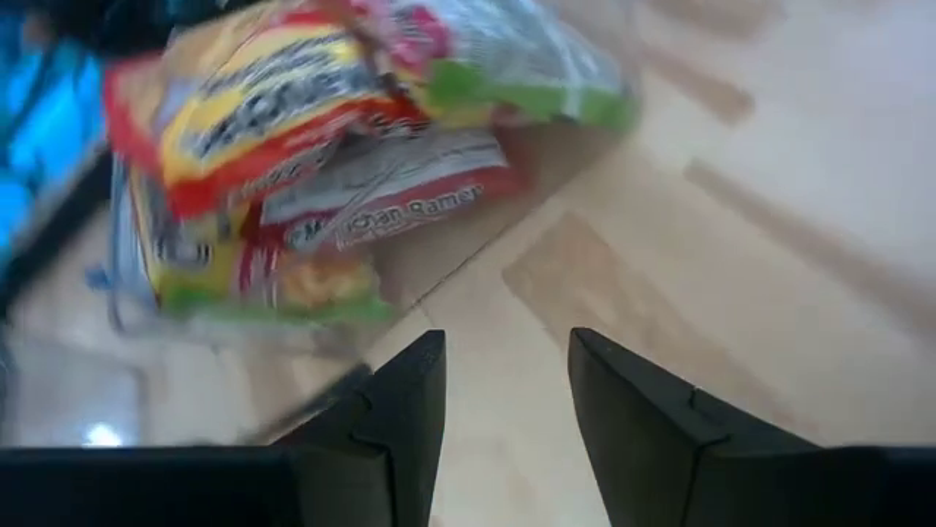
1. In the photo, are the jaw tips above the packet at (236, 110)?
no
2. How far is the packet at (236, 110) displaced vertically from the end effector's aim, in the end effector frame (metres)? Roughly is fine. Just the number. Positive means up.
0.05
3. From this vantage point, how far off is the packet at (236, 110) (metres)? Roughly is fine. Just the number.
0.18
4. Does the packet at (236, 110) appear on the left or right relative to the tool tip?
left
